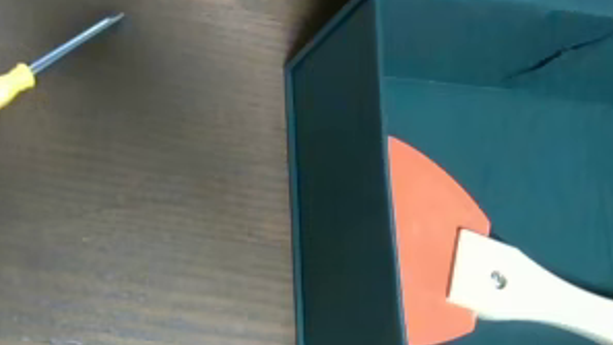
Range to the spot at (277, 228)?
1) 0.303 m
2) 0.656 m
-> 1) 0.303 m
closer to camera: the spot at (122, 122) or the spot at (595, 242)?
1) the spot at (122, 122)
2) the spot at (595, 242)
-> 1) the spot at (122, 122)
How far is the spot at (566, 91) away from the spot at (378, 286)?
1) 0.194 m
2) 0.111 m
-> 1) 0.194 m
